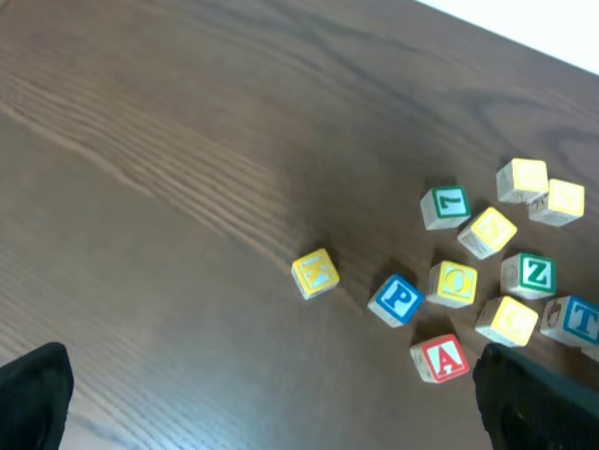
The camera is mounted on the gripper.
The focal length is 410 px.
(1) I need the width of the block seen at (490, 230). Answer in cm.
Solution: That'd be about 3.9cm.
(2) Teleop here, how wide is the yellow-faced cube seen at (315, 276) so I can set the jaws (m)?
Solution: I'd put it at 0.033m.
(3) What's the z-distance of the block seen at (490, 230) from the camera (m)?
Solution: Somewhere near 0.350m.
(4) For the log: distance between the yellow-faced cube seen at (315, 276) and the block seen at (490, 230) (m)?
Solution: I get 0.156m.
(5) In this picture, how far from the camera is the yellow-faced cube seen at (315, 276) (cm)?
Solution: About 33.8cm.
